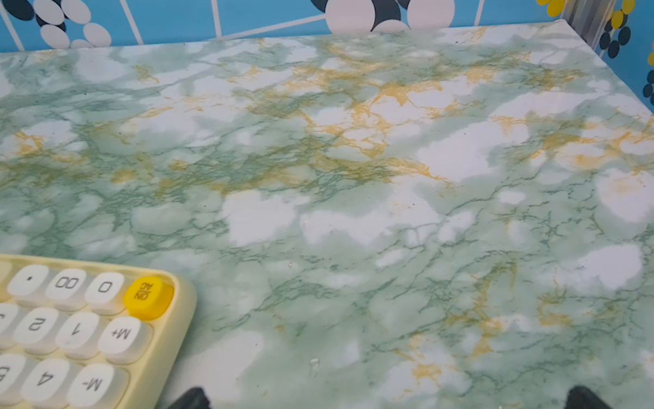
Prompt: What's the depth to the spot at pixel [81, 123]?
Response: The distance between the lens and the spot at pixel [81, 123] is 0.311 m.

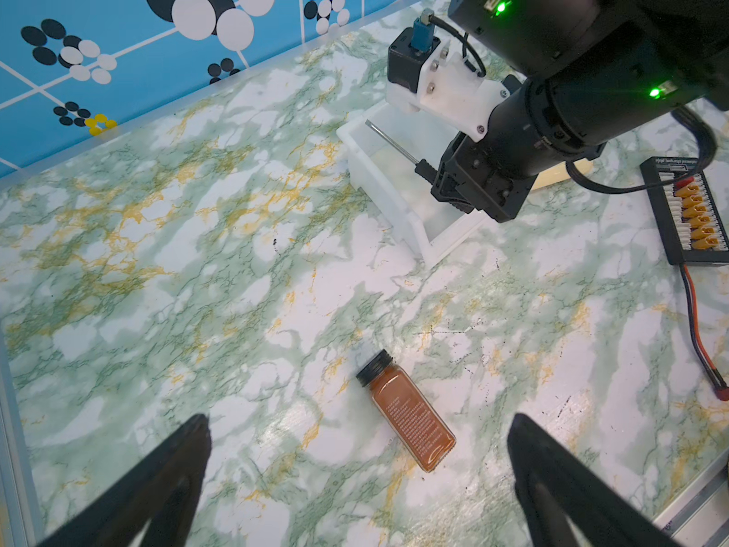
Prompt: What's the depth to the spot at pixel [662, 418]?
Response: The distance between the lens and the spot at pixel [662, 418] is 0.360 m.

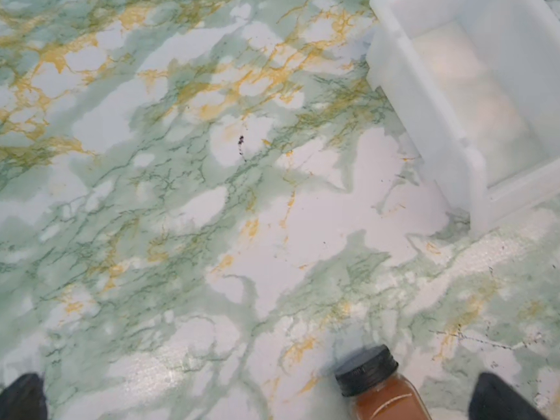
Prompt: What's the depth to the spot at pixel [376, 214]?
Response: The distance between the lens and the spot at pixel [376, 214] is 0.371 m.

